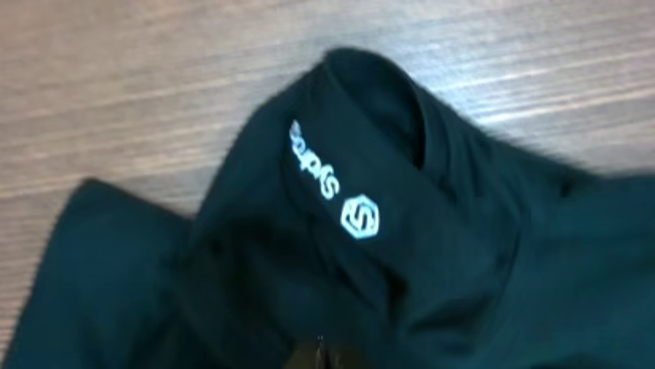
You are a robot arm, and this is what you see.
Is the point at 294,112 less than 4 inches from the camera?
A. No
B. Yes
A
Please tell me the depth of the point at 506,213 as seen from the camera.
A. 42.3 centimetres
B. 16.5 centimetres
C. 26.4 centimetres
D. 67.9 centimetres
C
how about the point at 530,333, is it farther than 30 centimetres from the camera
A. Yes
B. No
B
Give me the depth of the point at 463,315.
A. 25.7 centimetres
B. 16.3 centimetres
A
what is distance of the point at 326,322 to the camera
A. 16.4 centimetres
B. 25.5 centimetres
B
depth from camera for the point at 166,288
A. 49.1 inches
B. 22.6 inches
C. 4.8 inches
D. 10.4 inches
D
